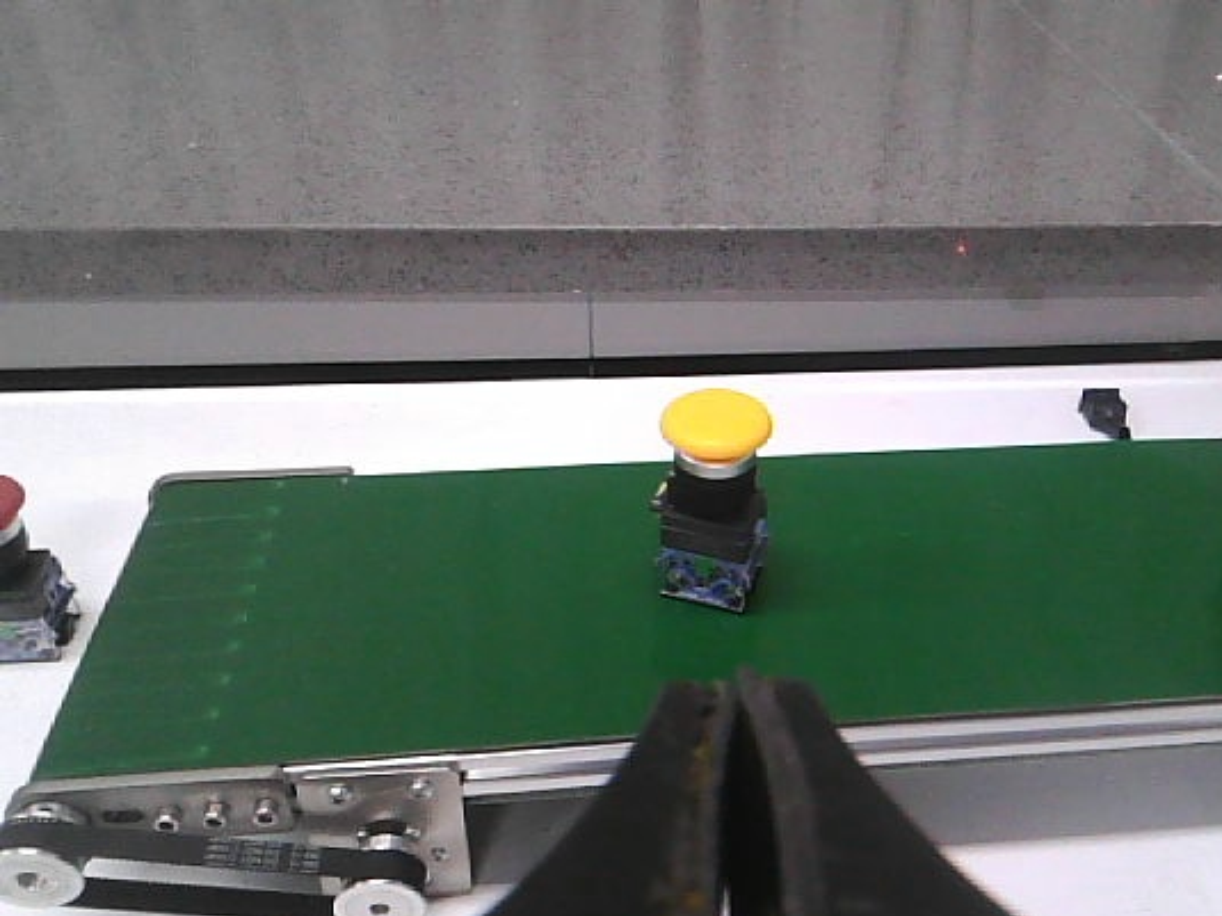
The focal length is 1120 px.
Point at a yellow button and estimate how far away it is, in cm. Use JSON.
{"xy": [713, 423], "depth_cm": 37.4}
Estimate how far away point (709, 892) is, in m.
0.077
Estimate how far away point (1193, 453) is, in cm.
49.2
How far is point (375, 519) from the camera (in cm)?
44.0
